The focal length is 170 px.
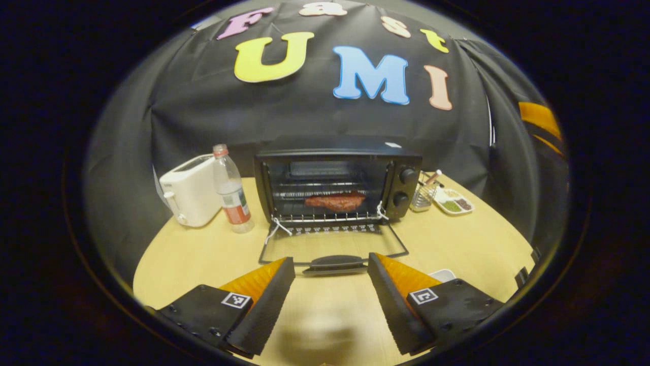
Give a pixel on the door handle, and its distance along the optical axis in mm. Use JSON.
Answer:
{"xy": [336, 263], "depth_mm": 256}

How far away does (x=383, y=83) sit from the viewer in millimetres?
540

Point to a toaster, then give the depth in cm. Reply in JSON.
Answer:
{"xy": [191, 191], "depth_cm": 31.2}

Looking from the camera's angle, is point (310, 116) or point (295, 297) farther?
point (310, 116)

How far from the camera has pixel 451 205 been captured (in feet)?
1.462

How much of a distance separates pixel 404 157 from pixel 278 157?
0.857 feet

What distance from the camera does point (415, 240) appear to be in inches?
13.25

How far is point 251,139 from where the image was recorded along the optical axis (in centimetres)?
59.3

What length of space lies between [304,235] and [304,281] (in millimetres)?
138

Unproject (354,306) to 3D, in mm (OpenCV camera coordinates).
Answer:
(48, 223, 196)

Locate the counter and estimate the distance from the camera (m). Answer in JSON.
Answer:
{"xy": [456, 244], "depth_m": 0.296}

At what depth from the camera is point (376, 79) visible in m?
0.528

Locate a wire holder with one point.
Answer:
(425,193)

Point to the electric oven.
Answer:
[338,183]

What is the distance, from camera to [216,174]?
0.963 feet

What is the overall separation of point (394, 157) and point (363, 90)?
17.96 inches

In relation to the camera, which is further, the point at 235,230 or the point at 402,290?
the point at 235,230

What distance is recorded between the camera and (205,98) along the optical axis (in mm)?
457

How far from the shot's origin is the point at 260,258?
0.965 ft

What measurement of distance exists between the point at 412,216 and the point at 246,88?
794mm

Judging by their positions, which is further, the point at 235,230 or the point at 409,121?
the point at 409,121

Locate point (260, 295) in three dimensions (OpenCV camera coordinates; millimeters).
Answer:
(-40, 76, 75)
